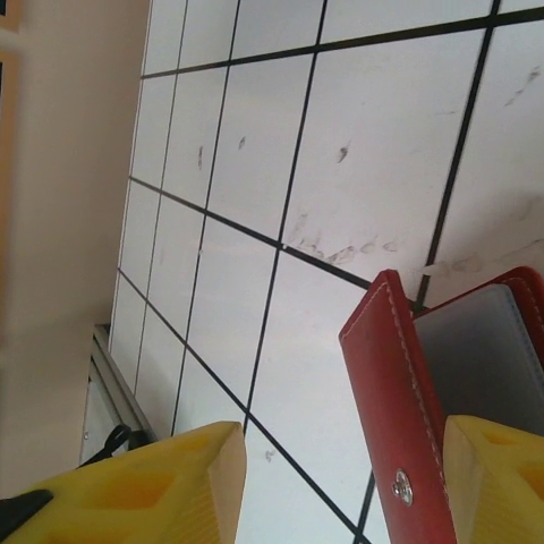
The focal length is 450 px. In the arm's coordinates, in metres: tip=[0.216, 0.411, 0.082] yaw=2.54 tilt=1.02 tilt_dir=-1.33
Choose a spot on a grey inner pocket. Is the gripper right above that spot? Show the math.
Grey inner pocket: pixel (494, 360)
Where the gripper would land: (498, 410)
Offset right in the image ~ 0.000 m
Offset up in the image ~ 0.014 m
Image right, in the arm's axes = (cos(yaw), sin(yaw)) = (cos(2.54), sin(2.54)) = (-0.824, 0.566)
Image up, in the arm's axes = (-sin(yaw), cos(yaw)) = (-0.566, -0.824)
Move = offset right * image right + offset up * image up = 0.000 * (-0.824, 0.566) + 0.014 * (-0.566, -0.824) = (-0.008, -0.012) m
Target = tip + move = (0.216, 0.411) + (-0.008, -0.012) = (0.208, 0.399) m
Length of the move = sqrt((-0.008)**2 + (-0.012)**2) = 0.014 m
Lined up (within 0.02 m)? 0.014 < 0.02, so yes
